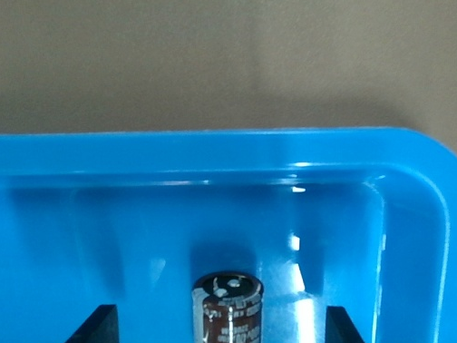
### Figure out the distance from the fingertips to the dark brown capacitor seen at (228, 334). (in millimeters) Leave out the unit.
28

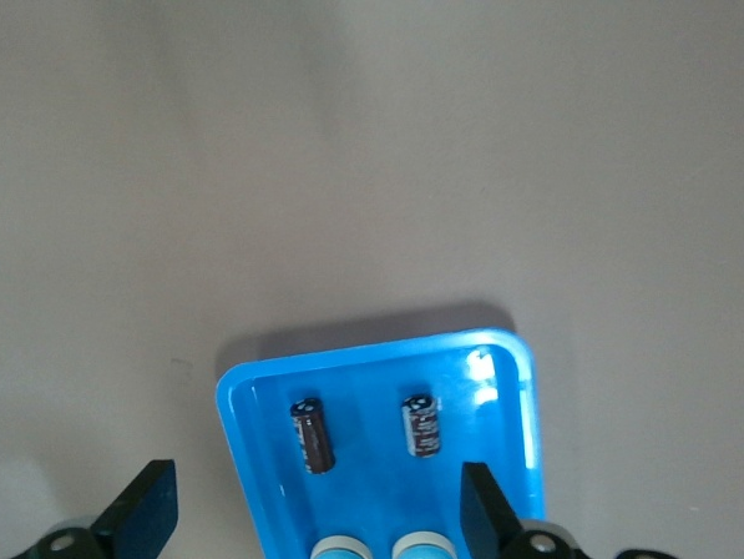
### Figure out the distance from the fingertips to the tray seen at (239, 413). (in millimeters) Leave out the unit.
272

